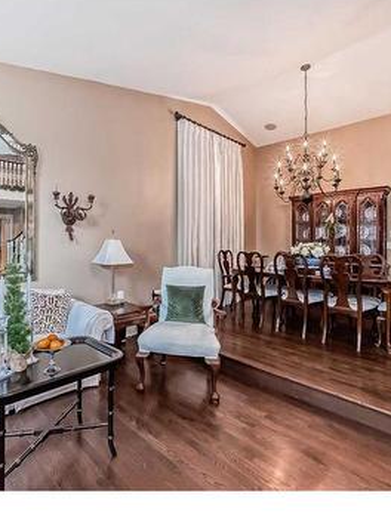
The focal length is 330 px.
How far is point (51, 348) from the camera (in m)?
2.100
